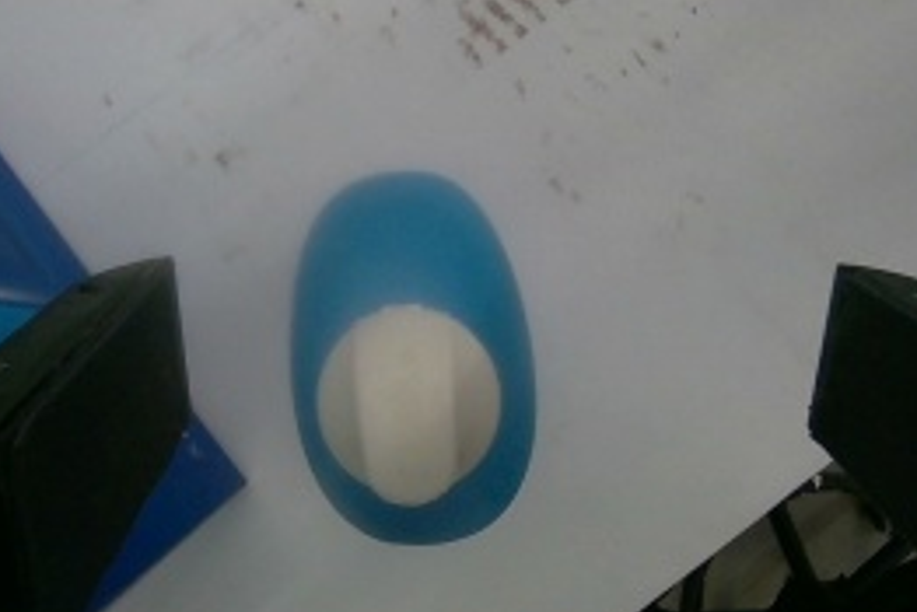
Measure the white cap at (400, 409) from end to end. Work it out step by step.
Real span ≈ 3.2 cm
Opposite edges: (344, 466), (475, 335)
Apparent span = √((475 - 344)² + (466 - 335)²) = 185 px
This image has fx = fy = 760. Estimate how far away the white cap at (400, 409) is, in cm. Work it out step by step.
Depth = focal length × real span / apparent span = 760 × 3.2 / 185 = 13.1 cm
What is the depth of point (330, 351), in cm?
13.9
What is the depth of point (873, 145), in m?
0.33
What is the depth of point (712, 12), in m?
0.33
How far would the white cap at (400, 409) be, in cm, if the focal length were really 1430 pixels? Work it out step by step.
Depth = focal length × real span / apparent span = 1430 × 3.2 / 185 = 24.7 cm
